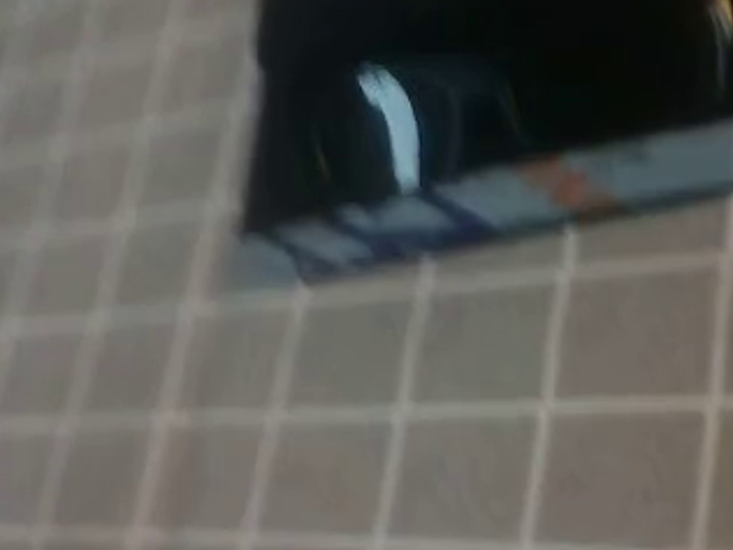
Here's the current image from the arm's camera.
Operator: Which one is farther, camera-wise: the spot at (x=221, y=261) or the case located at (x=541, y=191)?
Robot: spot at (x=221, y=261)
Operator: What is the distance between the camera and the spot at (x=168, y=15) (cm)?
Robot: 57.8
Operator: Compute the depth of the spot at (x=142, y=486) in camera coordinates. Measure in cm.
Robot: 48.2
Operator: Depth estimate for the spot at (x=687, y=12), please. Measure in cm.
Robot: 35.0
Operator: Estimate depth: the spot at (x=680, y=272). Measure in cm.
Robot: 36.3
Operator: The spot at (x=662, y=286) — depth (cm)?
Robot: 36.5
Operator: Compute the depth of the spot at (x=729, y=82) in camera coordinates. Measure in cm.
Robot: 33.5
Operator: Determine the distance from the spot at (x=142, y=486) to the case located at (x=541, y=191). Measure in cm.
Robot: 18.5
